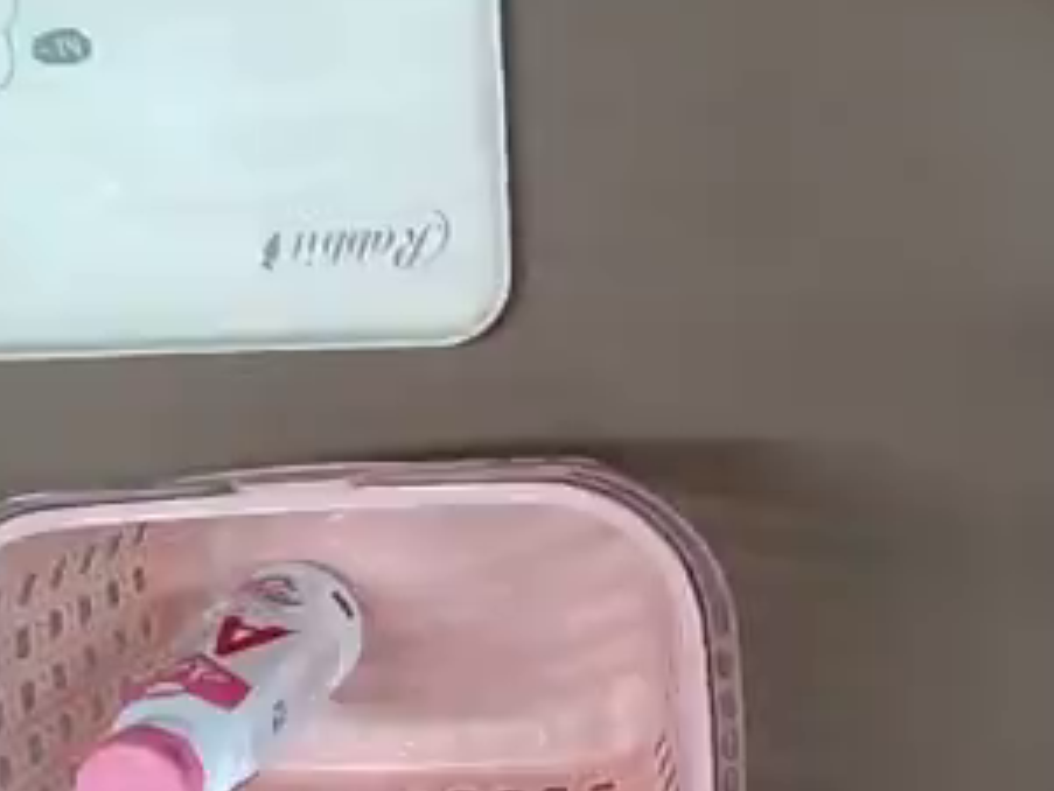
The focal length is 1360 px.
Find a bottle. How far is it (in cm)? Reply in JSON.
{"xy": [267, 652], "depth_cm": 54.1}
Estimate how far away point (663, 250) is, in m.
0.621
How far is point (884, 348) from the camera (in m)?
0.624
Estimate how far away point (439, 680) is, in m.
0.650
